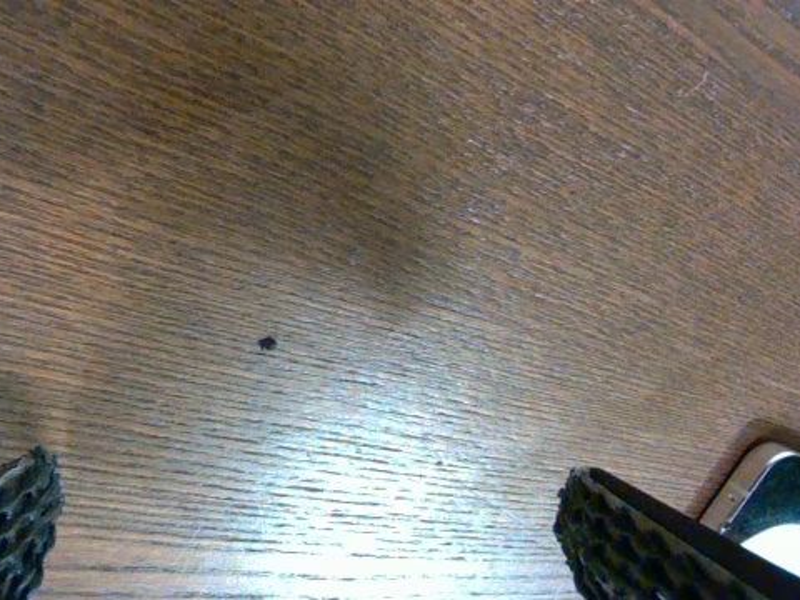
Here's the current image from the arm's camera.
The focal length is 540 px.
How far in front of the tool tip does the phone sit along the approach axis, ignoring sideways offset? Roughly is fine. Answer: Approximately 5 centimetres
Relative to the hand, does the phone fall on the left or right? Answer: Right
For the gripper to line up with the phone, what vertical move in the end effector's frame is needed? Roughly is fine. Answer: Down 6 centimetres
